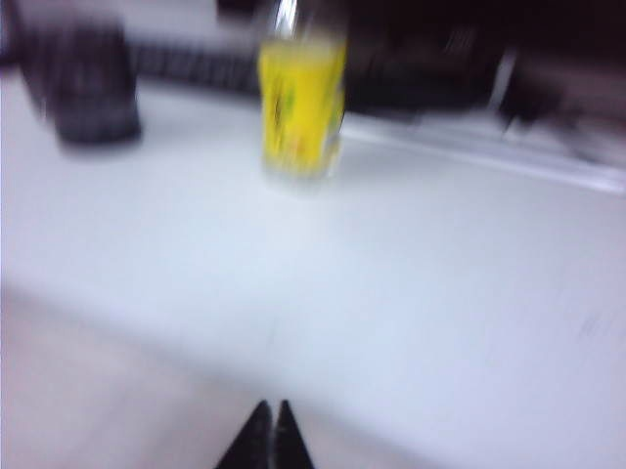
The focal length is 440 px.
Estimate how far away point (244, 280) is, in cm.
25.1
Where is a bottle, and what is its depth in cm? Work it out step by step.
Position in the image: (303, 49)
Opposite edges: (260, 89), (342, 89)
Apparent size = 342 − 260 = 82 px
True size ≈ 6.0 cm
Depth = focal length × true size / apparent size = 440 × 6.0 / 82 = 32.2 cm
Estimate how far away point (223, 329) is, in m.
0.221
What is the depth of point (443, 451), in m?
0.175
